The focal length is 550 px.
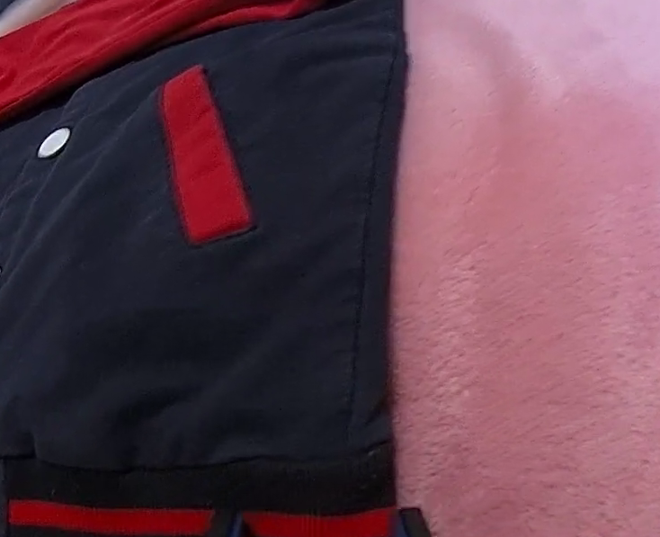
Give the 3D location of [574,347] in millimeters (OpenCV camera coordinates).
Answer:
(51, 15, 106)

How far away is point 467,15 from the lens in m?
0.190

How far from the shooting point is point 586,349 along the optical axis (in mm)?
105

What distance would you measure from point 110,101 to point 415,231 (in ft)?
0.553

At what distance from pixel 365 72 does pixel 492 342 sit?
0.339ft

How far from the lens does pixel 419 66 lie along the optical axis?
0.177 meters

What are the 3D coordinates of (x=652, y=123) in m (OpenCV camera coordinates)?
(0.090, -0.045, 0.133)

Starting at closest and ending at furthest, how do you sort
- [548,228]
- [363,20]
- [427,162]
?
1. [548,228]
2. [427,162]
3. [363,20]

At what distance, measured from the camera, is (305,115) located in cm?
16.5

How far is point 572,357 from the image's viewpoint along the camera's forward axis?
0.345 feet

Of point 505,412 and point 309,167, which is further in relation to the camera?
point 309,167

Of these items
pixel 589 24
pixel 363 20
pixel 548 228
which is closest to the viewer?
pixel 548 228

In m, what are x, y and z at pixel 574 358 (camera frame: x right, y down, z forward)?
(0.051, 0.017, 0.105)

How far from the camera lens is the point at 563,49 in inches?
6.38

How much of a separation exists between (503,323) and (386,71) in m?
0.098

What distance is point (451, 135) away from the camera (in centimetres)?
15.1

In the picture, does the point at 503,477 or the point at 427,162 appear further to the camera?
the point at 427,162

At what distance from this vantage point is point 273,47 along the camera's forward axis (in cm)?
19.8

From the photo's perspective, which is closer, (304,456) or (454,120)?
(304,456)

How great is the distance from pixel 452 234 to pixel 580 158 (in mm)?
42

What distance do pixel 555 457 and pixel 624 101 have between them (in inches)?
4.22

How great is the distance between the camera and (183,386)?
11.9cm
